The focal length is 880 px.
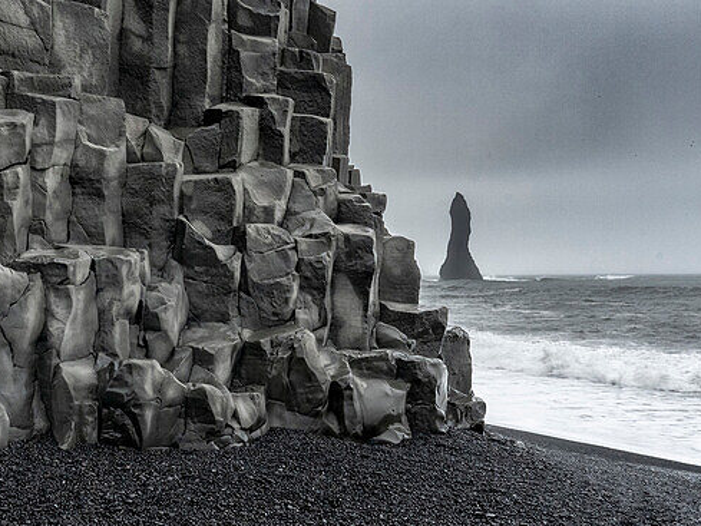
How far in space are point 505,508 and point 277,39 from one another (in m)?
11.7

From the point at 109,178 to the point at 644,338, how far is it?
4269cm

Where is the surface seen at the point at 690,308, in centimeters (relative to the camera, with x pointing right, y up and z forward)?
(2560, -354, 7419)

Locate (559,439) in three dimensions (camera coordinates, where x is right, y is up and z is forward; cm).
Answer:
(411, -356, 1887)

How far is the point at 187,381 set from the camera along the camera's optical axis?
12892 millimetres

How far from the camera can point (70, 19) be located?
15202 millimetres

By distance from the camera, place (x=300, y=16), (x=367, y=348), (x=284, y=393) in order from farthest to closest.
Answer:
1. (x=300, y=16)
2. (x=367, y=348)
3. (x=284, y=393)

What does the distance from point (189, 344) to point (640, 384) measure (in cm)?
1945

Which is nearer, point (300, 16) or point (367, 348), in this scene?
point (367, 348)

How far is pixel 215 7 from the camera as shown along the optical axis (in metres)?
17.7

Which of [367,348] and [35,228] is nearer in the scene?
[35,228]

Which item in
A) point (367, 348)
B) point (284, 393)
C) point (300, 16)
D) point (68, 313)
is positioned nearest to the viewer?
point (68, 313)

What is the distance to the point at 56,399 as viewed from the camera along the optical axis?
11.3 metres

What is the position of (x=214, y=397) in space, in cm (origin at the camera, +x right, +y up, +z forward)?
(-188, -187, 1201)

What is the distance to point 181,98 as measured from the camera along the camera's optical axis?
56.3 feet

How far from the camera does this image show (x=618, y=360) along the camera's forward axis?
32466 mm

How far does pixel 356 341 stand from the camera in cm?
1582

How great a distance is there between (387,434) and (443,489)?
2374 mm

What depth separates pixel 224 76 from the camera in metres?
18.1

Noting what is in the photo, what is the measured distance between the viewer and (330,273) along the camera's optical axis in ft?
50.7

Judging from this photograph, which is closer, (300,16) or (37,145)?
(37,145)

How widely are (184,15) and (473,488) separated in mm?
10731

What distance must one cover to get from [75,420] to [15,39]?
6.84m
